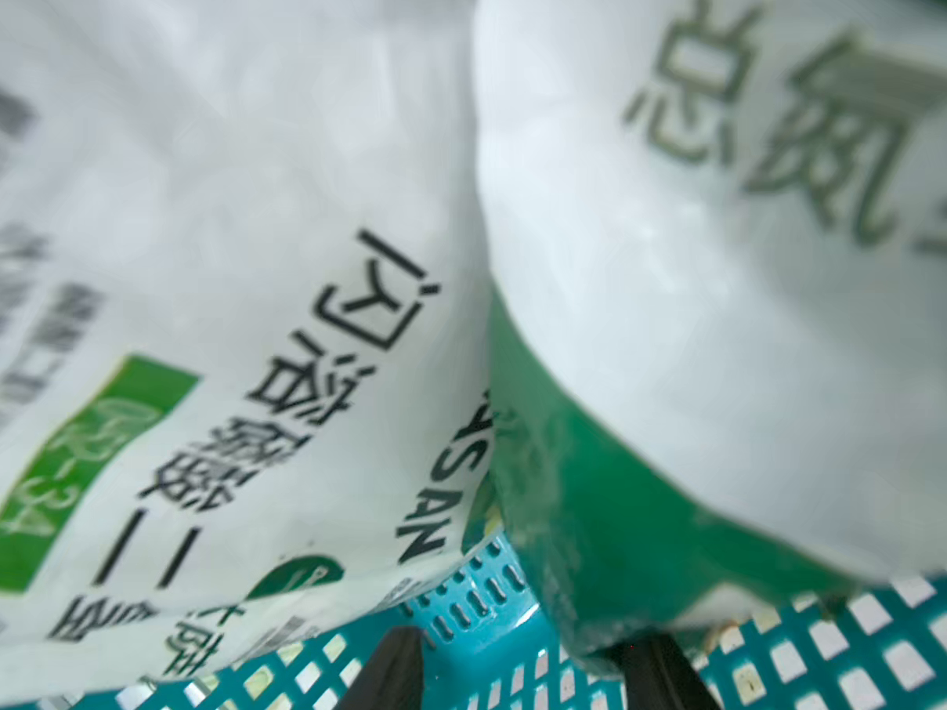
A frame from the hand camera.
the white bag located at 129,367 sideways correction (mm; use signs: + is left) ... 46
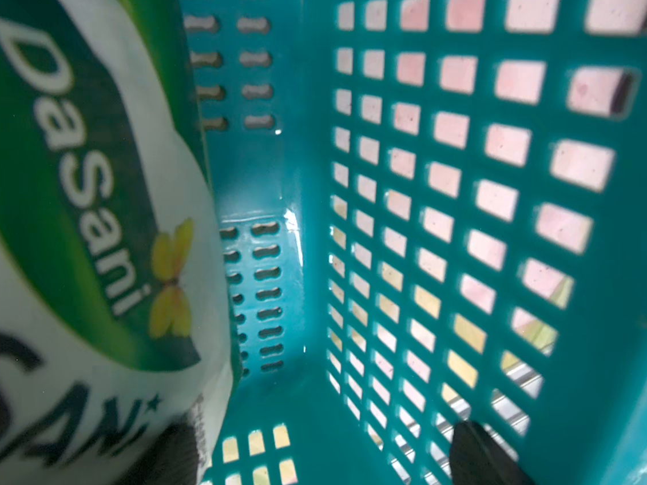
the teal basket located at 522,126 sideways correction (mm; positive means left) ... -48
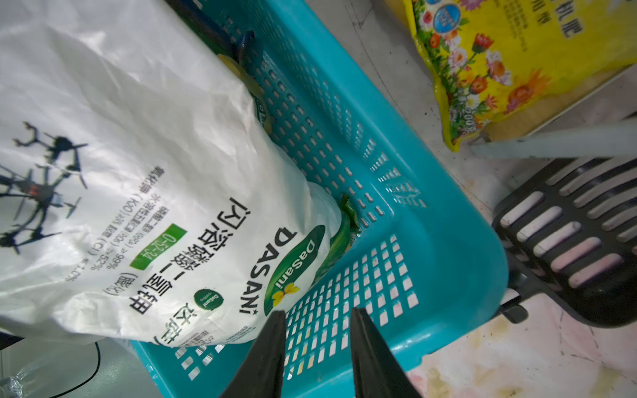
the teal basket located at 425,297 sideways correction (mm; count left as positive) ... -61
